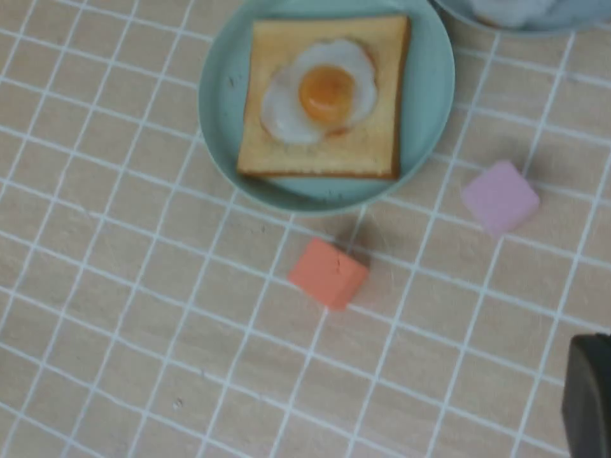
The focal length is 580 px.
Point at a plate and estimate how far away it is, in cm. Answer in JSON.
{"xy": [316, 196], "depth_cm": 41.2}
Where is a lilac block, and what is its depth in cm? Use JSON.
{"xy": [499, 198], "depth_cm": 35.3}
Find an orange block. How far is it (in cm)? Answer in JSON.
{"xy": [327, 274], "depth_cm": 36.8}
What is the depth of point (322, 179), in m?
0.41
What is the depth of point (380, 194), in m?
0.38
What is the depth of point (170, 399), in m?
0.41
